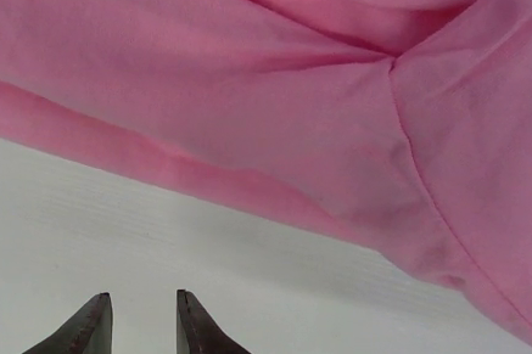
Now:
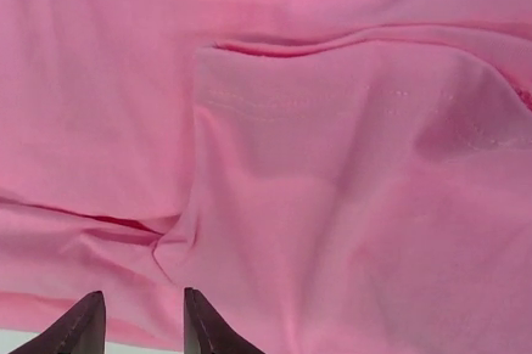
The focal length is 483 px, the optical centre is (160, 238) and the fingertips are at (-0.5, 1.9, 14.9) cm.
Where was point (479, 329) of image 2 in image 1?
out of view
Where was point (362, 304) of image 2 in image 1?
out of view
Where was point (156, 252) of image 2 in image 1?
[395, 72]
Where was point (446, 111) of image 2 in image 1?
out of view
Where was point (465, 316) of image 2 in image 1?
out of view
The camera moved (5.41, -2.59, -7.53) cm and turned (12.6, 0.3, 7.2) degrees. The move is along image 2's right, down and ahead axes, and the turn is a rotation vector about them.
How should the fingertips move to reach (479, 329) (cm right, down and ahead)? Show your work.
In image 1: out of view, so can't triangulate
Estimated depth ~ 19.2 cm
Right of the camera = (x - centre x) * depth / focal length = (479 - 160) * 19.2 / 483 = 12.7 cm
Down from the camera = (y - centre y) * depth / focal length = (329 - 238) * 19.2 / 483 = 3.6 cm
Offset = (right, down, depth) - fingertips = (12.7, 3.6, 19.2) - (-0.5, 1.9, 14.9) = (13.2, 1.7, 4.3) cm
Between the fingers? no
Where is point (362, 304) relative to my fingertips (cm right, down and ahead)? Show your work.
In image 1: out of view, so can't triangulate
Estimated depth ~ 20.8 cm
Right of the camera = (x - centre x) * depth / focal length = (362 - 160) * 20.8 / 483 = 8.7 cm
Down from the camera = (y - centre y) * depth / focal length = (304 - 238) * 20.8 / 483 = 2.8 cm
Offset = (right, down, depth) - fingertips = (8.7, 2.8, 20.8) - (-0.5, 1.9, 14.9) = (9.2, 0.9, 5.9) cm
Between the fingers? no
